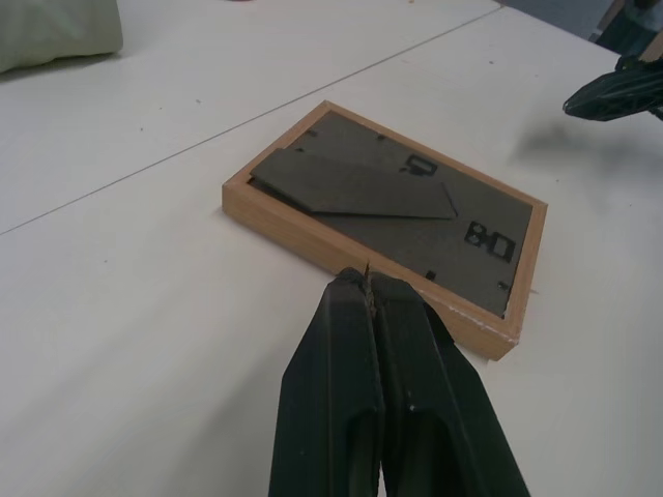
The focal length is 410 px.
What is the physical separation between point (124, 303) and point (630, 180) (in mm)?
389

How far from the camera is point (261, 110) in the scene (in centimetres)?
30.2

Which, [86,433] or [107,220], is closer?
[86,433]

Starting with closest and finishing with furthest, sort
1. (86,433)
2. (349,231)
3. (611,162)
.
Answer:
(86,433), (349,231), (611,162)

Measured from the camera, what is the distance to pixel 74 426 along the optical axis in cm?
15.2

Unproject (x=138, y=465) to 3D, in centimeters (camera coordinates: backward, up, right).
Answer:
(-14.8, -7.9, -7.0)

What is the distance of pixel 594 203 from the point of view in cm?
31.0

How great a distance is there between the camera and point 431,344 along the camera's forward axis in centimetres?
6.7

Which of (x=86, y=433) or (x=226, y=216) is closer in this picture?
(x=86, y=433)

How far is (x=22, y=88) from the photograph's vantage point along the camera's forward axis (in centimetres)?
26.9

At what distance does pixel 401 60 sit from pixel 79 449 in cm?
39.5

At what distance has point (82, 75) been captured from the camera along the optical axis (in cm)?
29.0

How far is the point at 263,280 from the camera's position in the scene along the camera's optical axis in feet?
0.684

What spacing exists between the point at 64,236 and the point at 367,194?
15.6cm

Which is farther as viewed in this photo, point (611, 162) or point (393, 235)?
point (611, 162)

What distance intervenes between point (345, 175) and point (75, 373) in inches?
6.27

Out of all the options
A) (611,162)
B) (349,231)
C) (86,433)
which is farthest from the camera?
(611,162)

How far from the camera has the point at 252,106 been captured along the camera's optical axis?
303 millimetres

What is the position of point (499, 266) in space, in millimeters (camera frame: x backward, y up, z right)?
(-210, -8, 87)

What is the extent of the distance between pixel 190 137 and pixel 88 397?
0.561 feet

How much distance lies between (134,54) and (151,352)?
0.259 m

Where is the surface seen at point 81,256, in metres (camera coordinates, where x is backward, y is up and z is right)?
(-0.197, -0.003, -0.121)

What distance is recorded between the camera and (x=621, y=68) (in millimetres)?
298
